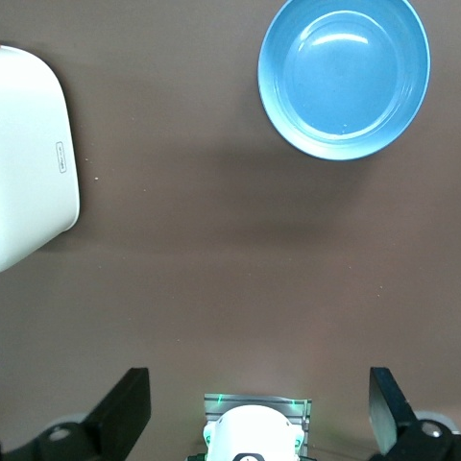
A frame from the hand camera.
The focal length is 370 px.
1. Which of the gripper's sides, left or right, faces the white toaster from the wrist camera's view?
left
2. Which way should the gripper drift, right or left, to bump into the white toaster?
left
3. Would tapping the blue plate at (344, 66) from the right move it closer to the middle of the image?
yes
